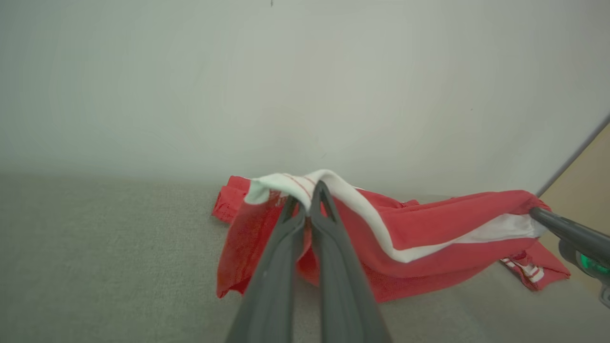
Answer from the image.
For this image, determine the depth of pixel (92, 206).
About 9.3 inches.
What's the distance to the garment seen at (428, 238) from the camera position?
About 7.7 inches.
Tell me how far it is between pixel (152, 100) and the garment seen at (428, 238).
About 17.0 inches.
Could you estimate how far pixel (152, 100) is from the camera?
About 14.5 inches.
Tell me the distance from the camera to the pale wall seen at (286, 71).
About 16.2 inches.
